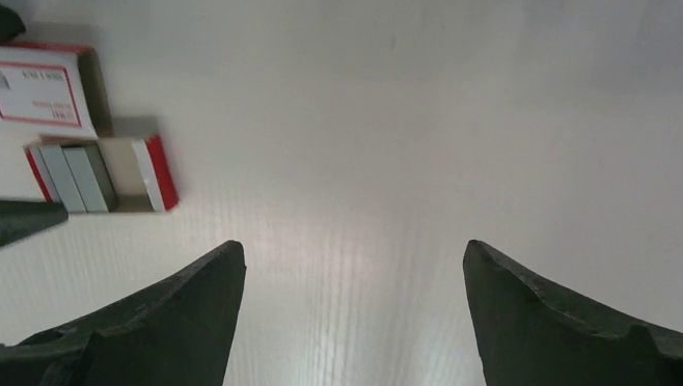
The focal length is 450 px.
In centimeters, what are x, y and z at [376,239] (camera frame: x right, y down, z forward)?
(1.7, 2.2, 21.3)

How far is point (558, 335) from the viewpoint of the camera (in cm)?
7.9

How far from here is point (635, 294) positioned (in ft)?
0.659

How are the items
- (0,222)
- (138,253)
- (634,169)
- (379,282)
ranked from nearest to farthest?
(0,222) → (634,169) → (379,282) → (138,253)

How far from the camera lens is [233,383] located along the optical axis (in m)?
0.278

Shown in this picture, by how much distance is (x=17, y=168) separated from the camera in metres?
0.235

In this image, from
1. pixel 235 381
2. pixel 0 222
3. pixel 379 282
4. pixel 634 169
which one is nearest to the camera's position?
pixel 0 222

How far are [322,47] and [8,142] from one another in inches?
6.69

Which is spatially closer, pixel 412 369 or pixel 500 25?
pixel 500 25

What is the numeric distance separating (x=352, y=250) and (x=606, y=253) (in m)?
0.116

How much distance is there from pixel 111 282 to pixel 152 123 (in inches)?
4.19

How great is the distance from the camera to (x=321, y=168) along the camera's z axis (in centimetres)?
20.2

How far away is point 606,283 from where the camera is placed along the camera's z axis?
0.661ft

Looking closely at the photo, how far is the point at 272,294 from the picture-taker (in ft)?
0.787

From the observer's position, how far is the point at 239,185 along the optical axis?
214 mm

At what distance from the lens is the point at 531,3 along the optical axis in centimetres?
15.8

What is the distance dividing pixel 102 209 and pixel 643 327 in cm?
22.7

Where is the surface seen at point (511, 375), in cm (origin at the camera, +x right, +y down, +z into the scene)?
(4.0, 4.3, 10.3)

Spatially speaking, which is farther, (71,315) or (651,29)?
(71,315)

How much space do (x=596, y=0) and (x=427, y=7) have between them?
0.060 m

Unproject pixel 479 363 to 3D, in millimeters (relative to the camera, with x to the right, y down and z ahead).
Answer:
(74, 92, 236)

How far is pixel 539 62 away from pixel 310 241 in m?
0.128

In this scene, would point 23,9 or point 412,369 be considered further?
point 412,369
